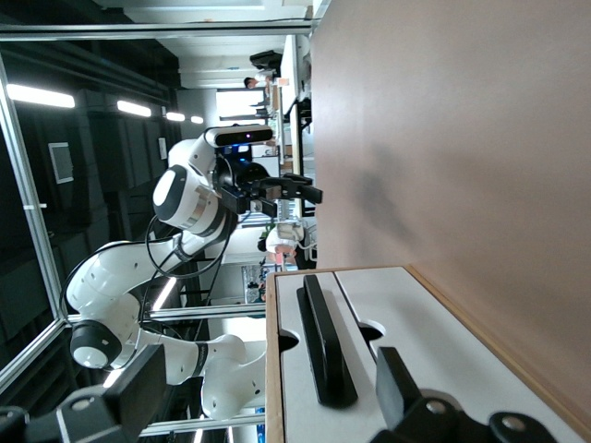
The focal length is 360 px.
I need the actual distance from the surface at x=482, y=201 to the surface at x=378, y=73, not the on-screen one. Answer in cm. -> 35.9
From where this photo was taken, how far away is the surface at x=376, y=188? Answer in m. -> 0.654
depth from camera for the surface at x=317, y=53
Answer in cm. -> 123.3
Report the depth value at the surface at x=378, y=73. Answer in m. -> 0.600
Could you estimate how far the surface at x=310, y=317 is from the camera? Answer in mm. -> 355
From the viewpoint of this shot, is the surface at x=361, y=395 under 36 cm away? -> Yes.
